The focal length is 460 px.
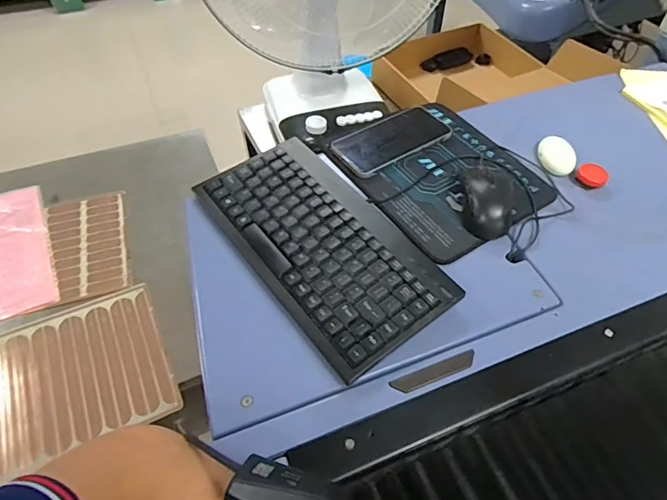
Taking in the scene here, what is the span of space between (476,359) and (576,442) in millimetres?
107

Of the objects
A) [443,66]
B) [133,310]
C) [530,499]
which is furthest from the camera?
[443,66]

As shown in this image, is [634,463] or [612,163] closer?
[634,463]

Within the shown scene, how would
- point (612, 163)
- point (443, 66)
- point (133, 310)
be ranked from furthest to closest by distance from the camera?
point (443, 66)
point (133, 310)
point (612, 163)

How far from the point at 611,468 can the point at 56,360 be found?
2.464 feet

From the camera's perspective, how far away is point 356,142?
0.603 meters

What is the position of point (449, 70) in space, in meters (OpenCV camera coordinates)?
(0.332, -0.511, 1.291)

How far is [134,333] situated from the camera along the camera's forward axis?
0.762 meters

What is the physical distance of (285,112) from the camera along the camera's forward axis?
1.095 metres

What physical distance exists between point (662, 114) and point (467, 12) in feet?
6.307

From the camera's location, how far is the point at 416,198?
0.557 m

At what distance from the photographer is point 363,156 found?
1.934 feet

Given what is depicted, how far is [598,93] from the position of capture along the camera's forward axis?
27.95 inches

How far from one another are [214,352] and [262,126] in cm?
86.9

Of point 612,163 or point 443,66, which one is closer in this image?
point 612,163

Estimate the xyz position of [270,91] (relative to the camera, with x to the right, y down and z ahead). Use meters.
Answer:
(-0.146, -0.373, 1.090)

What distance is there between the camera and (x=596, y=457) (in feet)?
1.255

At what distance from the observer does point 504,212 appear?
20.24 inches

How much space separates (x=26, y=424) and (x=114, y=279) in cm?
24.8

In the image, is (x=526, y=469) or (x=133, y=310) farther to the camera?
(x=133, y=310)

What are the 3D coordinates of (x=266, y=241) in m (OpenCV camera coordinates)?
(-0.069, -0.009, 0.488)

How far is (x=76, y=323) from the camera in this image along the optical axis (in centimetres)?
77.7

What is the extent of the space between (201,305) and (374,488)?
23.1cm
